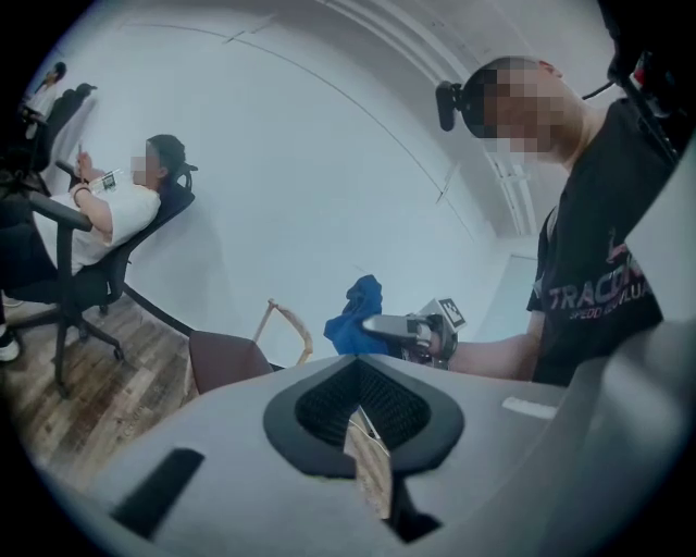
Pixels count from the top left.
Q1. Which sits in front relative to the camera, the surface at column 209, row 186 or the chair at pixel column 225, row 360?
A1. the chair at pixel column 225, row 360

Q2. How do the surface at column 409, row 304 and the surface at column 275, row 283 compare, which is closer to the camera?
A2. the surface at column 275, row 283

Q3. Where along the depth axis is the surface at column 485, row 239, counting from the camera? Report lengths in centimetres. Roughly is fine.
A3. 174 cm

Q4. Could you estimate how far the surface at column 216, row 193 is from the camera? Report lengths in centimetres. Roughly is fine.
A4. 80 cm

Q5. which of the surface at column 349, row 152 and the surface at column 234, row 342 does the camera see from farther away
A5. the surface at column 349, row 152

Q6. how far is it the surface at column 216, row 193 to the chair at pixel column 225, row 360
Report lengths in centimetres. Roughly is fine.
A6. 97 cm

Q7. What is the true 3D distance from the surface at column 234, row 342 to the surface at column 409, row 304? Report lengths in centimetres. Roughly is fine.
A7. 139 cm

